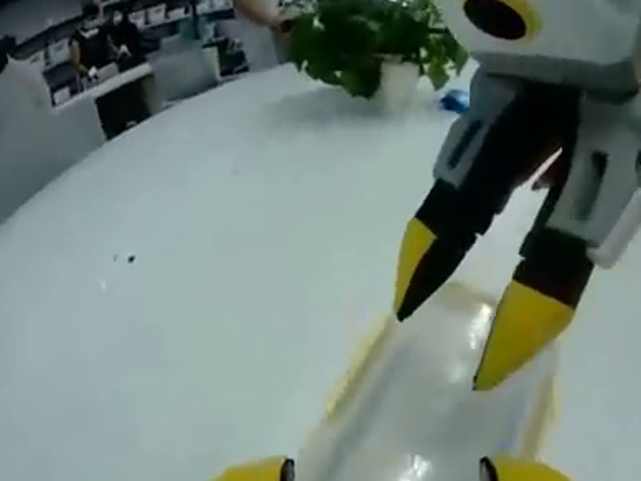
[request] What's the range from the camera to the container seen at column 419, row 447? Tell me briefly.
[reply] It's roughly 20.0 cm from the lens.
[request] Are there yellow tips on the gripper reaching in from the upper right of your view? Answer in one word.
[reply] Yes
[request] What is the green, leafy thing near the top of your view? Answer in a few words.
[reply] A potted plant.
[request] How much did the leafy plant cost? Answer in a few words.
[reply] Can't tell from the photo.
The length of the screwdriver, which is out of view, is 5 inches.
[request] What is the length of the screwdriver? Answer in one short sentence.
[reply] The screwdriver is 5 inches long.
